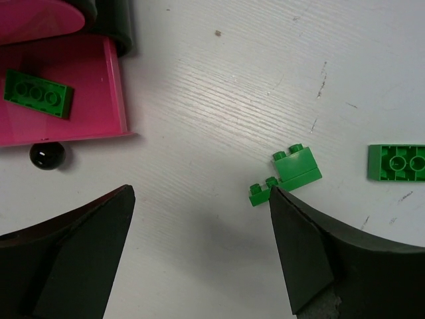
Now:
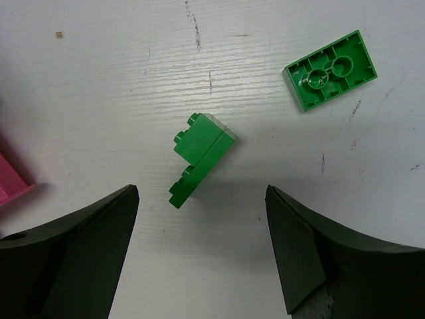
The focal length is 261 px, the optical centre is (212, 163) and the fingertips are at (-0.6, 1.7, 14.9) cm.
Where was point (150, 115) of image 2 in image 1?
[255, 126]
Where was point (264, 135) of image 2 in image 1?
[333, 182]
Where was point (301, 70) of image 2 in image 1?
[386, 152]
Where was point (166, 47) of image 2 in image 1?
[294, 85]
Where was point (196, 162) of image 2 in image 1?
[286, 179]
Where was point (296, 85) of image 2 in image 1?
[381, 160]
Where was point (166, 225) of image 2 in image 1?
[221, 213]
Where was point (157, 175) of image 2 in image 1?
[235, 172]
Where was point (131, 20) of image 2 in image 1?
[279, 53]
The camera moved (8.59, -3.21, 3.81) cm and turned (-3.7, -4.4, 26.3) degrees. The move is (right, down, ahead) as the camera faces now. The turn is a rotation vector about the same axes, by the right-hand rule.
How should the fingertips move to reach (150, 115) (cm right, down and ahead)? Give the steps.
Match in image 1: (255, 126)
Lens distortion: small
Without the rotation = (255, 126) rotated by (3.7, 4.4, -26.3) degrees = (250, 88)
Parallax in x = 250 − 150 = 100 px
Pixels from centre = 250 − 212 = 38 px
Depth = (focal length × move right − pixels from centre × move ahead) / parallax = (261 × 8.59 − 38 × 3.81) / 100 = (2241.99 − 144.78) / 100 = 2097.21 / 100 = 21.0 cm
Right of the camera = (x − centre x) × depth / focal length = (150 − 212) × 21.0 / 261 = -5.0 cm
Down from the camera = (y − centre y) × depth / focal length = (115 − 163) × 21.0 / 261 = -3.9 cm
Offset = (right, down, depth) − fingertips = (-5.0, -3.9, 21.0) − (-0.6, 1.7, 14.9) = (-4.4, -5.6, 6.1) cm
Would closing now pinch that exact spot? no
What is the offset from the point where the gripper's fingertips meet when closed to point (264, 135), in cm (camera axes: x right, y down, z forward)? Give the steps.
Match in image 1: (333, 182)
Lens distortion: small
Without the rotation = (333, 182) rotated by (3.7, 4.4, -26.3) degrees = (350, 103)
Parallax in x = 350 − 264 = 86 px
Pixels from centre = 350 − 212 = 138 px
Depth = (focal length × move right − pixels from centre × move ahead) / parallax = (261 × 8.59 − 138 × 3.81) / 86 = (2241.99 − 525.78) / 86 = 1716.21 / 86 = 20.0 cm
Right of the camera = (x − centre x) × depth / focal length = (264 − 212) × 20.0 / 261 = 4.0 cm
Down from the camera = (y − centre y) × depth / focal length = (135 − 163) × 20.0 / 261 = -2.1 cm
Offset = (right, down, depth) − fingertips = (4.0, -2.1, 20.0) − (-0.6, 1.7, 14.9) = (4.6, -3.8, 5.1) cm
Would closing now pinch that exact spot? no
